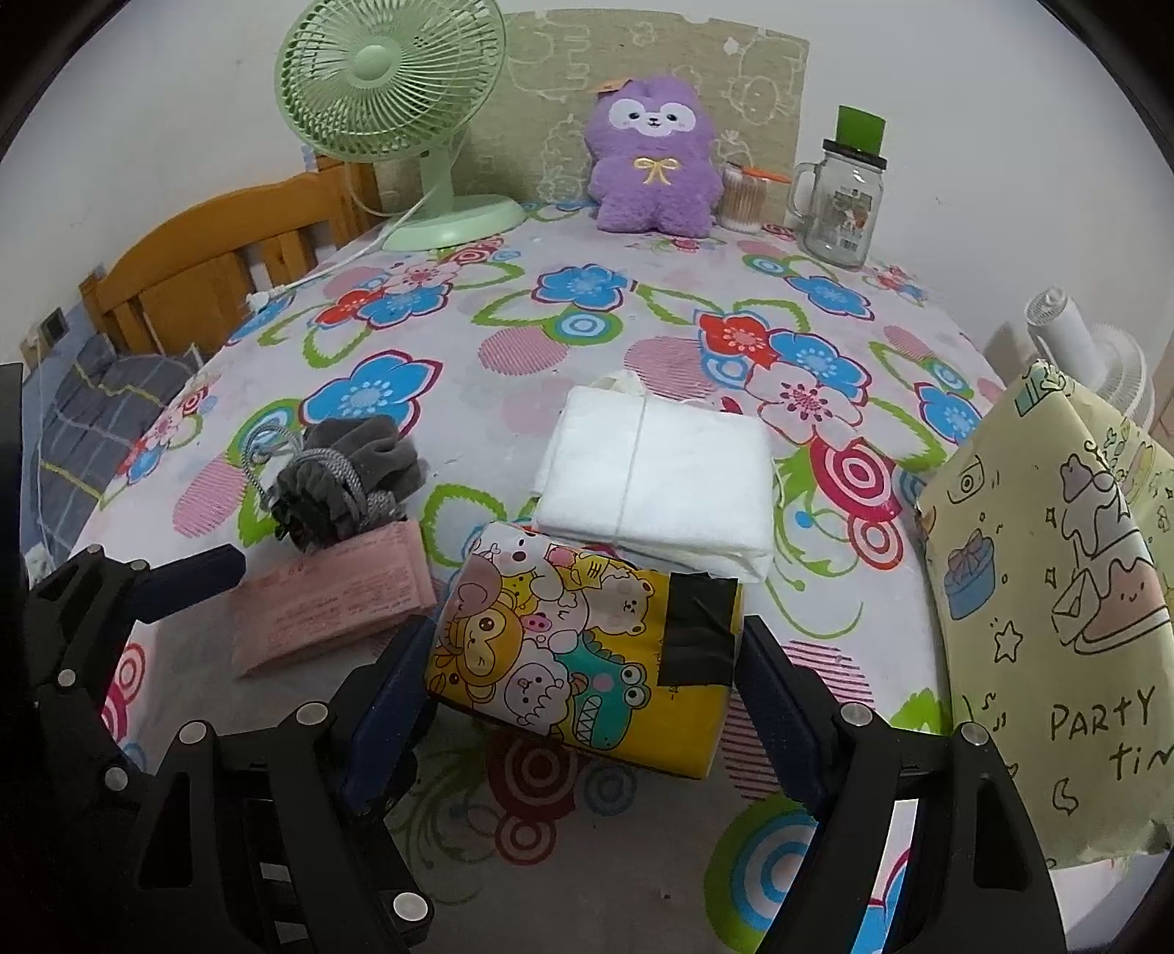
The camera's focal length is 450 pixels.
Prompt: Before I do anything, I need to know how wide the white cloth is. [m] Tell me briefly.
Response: About 0.084 m across.

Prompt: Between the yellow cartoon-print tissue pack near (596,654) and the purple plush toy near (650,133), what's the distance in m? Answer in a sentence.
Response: My estimate is 0.472 m.

